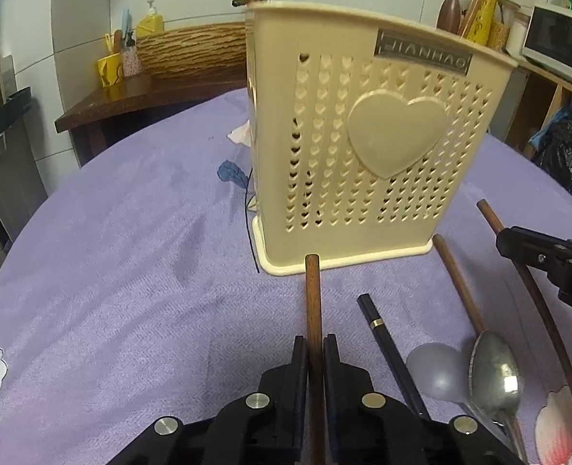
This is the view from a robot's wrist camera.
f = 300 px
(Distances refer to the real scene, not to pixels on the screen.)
Point (453,403) and point (82,327) sit about 0.23m from each other.
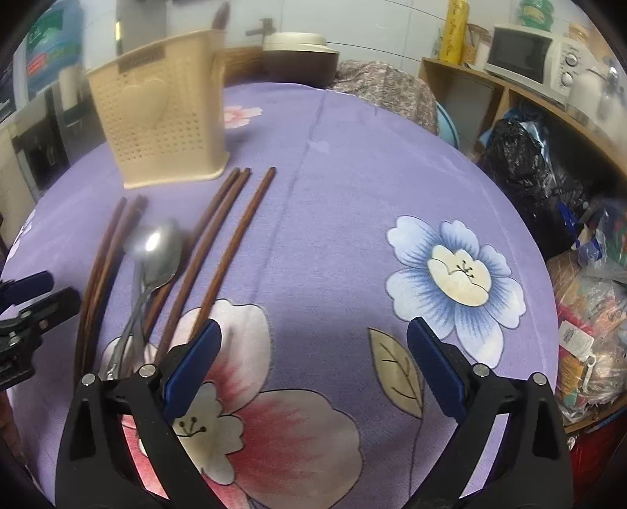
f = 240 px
Point (118,331) and point (258,414) sit about 0.11m from each other.
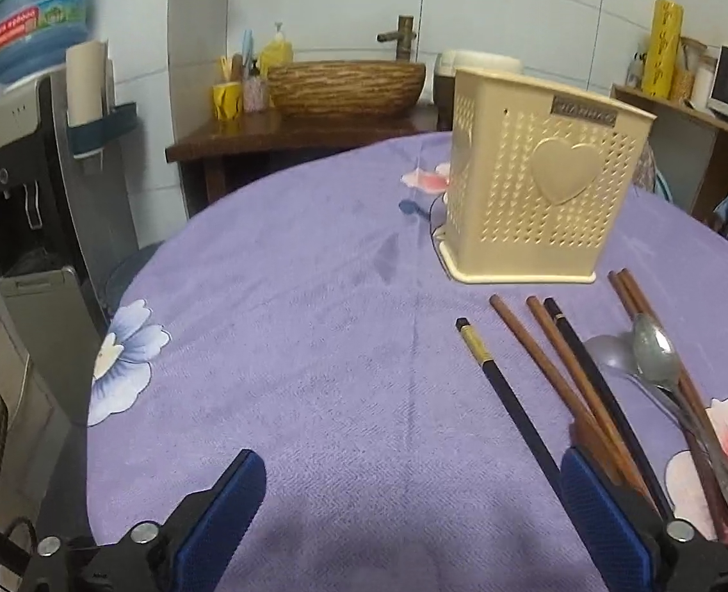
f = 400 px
Point (448,22) and point (197,349) sit about 1.21m from each other.
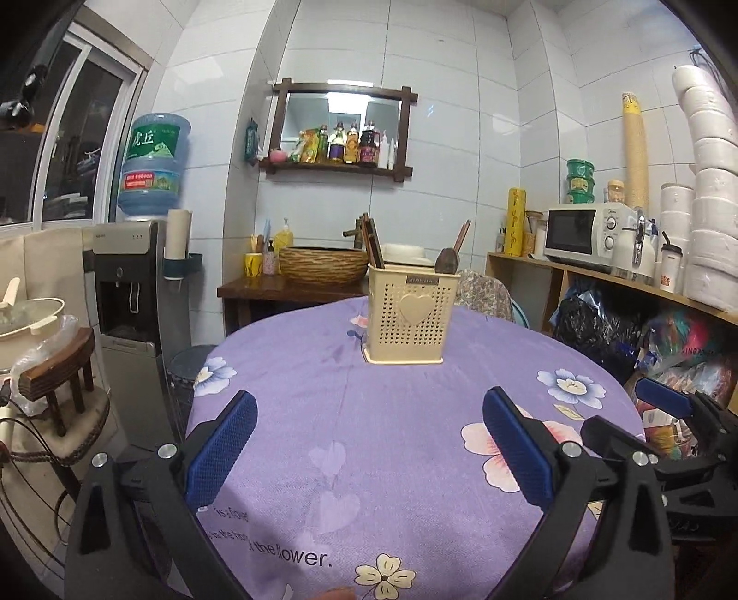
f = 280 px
Point (230,182) and point (534,227) sit about 1.42m from each other.
